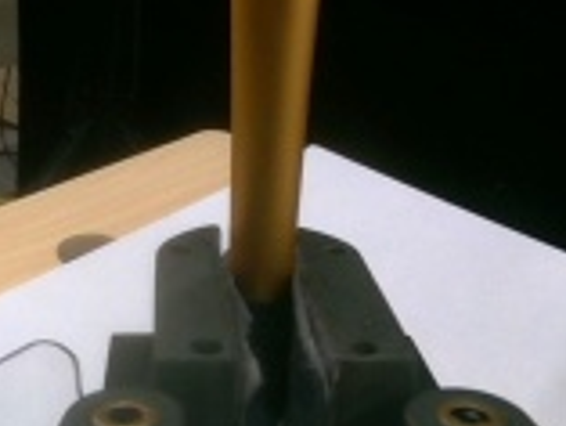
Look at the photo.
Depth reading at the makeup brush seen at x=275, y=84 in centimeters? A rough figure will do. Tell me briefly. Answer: Roughly 8 centimetres.
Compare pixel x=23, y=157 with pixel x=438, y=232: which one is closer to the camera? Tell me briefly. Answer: Pixel x=438, y=232 is nearer.
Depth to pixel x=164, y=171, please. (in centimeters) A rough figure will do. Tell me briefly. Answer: It's roughly 63 centimetres from the lens.
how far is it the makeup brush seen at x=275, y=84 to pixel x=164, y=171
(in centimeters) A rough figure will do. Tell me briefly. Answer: It's about 56 centimetres.
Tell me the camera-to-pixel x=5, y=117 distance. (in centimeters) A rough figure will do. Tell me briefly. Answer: Around 204 centimetres.
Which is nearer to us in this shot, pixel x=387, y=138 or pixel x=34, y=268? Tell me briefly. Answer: Pixel x=34, y=268 sits closer.
